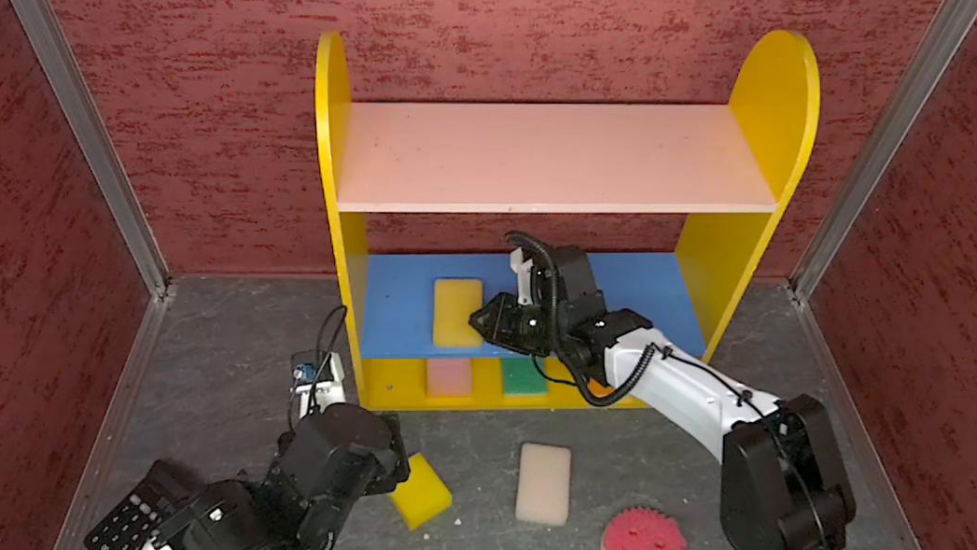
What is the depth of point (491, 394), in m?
1.056
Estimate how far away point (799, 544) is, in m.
0.551
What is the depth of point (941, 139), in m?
0.944
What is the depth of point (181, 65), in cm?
95.6
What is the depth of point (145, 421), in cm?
104.8
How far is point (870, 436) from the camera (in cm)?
109.0
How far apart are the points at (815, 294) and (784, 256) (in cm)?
10.2
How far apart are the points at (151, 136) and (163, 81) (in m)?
0.107
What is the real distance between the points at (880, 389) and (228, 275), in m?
1.132
